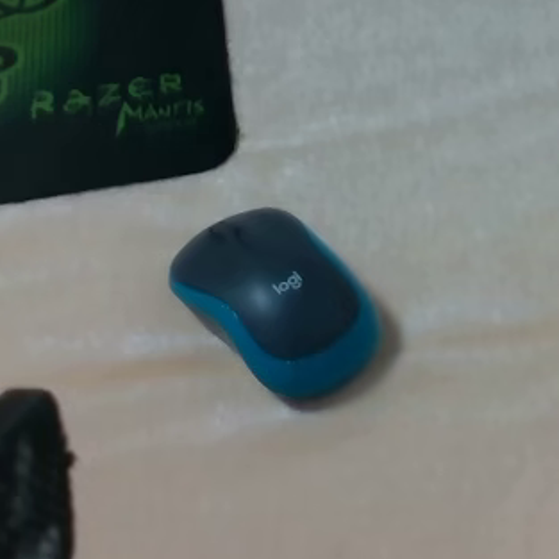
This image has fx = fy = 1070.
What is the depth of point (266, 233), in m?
0.422
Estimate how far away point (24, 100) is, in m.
0.523
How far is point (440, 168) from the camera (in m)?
0.485
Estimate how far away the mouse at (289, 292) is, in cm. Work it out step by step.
True size ≈ 5.1 cm
Opposite edges: (234, 347), (331, 252)
Size in pixels = √((331 - 234)² + (347 - 252)²) = 136 px
Depth = focal length × true size / size in pixels = 1070 × 5.1 / 136 = 40.1 cm
